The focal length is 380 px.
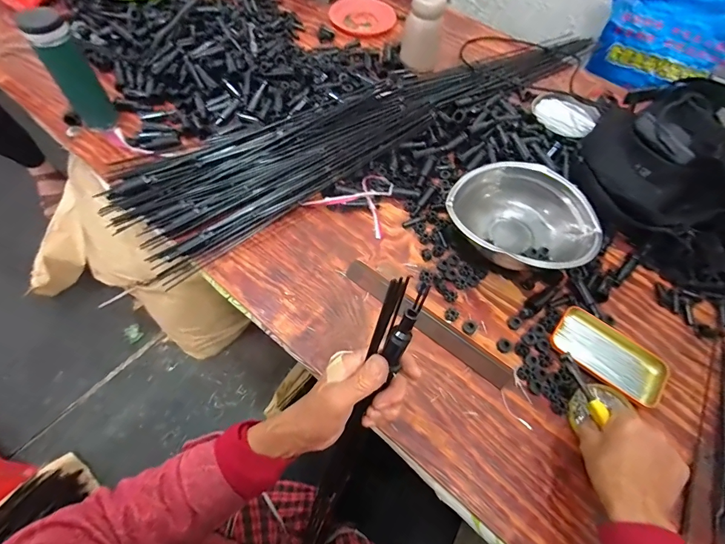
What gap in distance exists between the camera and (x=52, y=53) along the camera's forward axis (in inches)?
22.66

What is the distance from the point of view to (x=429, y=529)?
0.626 metres

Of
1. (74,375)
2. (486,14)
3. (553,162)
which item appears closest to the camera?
(553,162)

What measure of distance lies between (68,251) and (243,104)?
3.071 feet

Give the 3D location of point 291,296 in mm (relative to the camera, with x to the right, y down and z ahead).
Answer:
(-104, 36, 553)

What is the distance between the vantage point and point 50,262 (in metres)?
1.211

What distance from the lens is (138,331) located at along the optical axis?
1321 mm

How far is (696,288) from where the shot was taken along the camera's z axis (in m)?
0.598

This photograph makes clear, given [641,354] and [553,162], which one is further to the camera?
[553,162]

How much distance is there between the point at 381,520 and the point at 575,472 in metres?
0.359

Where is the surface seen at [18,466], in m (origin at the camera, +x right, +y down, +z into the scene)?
(-0.991, 0.560, 1.082)

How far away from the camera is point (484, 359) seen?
0.511 meters

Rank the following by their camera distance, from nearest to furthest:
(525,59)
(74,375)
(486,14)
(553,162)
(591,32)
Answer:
(553,162) → (525,59) → (74,375) → (591,32) → (486,14)

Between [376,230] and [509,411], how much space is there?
12.71 inches

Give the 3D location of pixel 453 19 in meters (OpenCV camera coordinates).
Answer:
(0.242, -0.675, 1.005)

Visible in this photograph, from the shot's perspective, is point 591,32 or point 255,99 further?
point 591,32

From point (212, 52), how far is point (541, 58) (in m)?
0.757

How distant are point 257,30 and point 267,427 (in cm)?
83.4

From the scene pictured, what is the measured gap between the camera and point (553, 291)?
1.885ft

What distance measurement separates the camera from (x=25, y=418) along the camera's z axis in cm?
116.4

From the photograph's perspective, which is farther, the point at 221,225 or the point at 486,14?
the point at 486,14

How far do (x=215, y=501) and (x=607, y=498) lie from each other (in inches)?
14.78

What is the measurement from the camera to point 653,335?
56.4 cm
